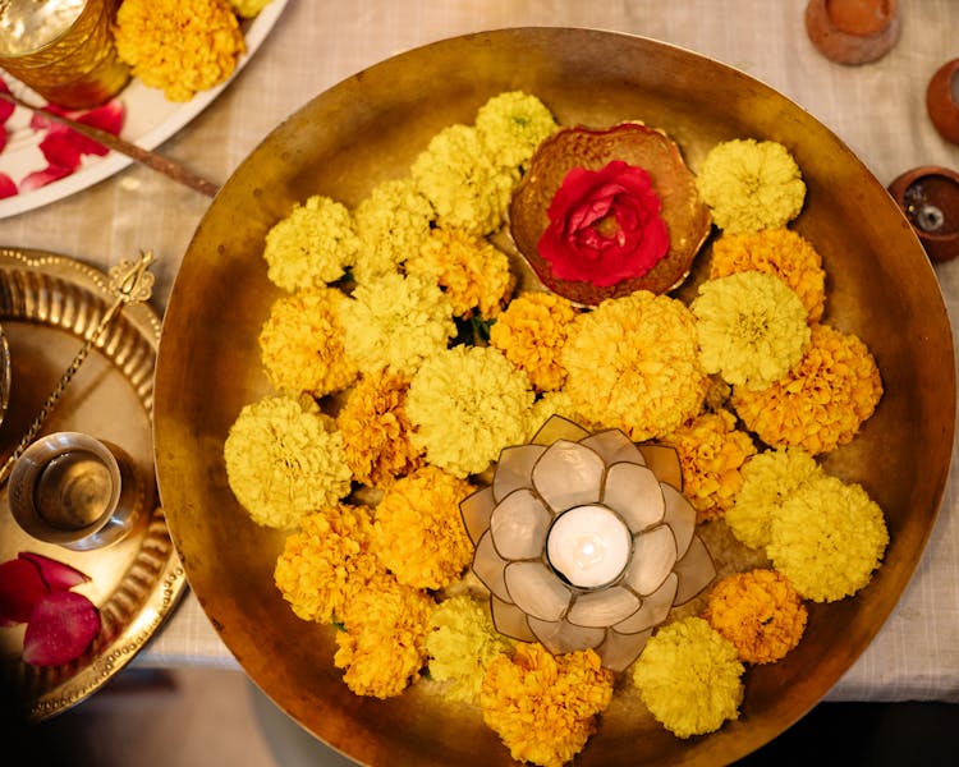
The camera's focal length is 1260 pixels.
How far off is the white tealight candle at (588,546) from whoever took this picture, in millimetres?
559 millimetres.
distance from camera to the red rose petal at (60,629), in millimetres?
627 millimetres.
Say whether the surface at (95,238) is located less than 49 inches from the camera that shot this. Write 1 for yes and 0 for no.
1
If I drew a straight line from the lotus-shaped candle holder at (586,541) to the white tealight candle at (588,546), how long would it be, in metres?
0.003 metres.
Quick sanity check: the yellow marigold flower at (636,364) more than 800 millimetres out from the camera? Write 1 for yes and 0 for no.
0
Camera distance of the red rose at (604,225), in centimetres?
62.9 centimetres.
